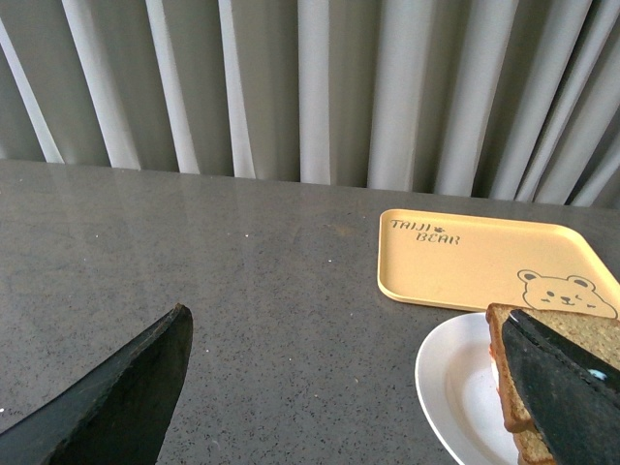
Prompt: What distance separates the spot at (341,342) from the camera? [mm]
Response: 412 mm.

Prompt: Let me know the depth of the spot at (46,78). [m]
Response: 0.700 m.

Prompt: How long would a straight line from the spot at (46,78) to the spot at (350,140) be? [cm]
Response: 56.7 cm.

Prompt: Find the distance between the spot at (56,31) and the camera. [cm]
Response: 66.5 cm.

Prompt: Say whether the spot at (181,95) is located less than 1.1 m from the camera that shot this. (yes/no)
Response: Yes.

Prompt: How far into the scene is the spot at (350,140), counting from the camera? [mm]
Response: 717 mm.

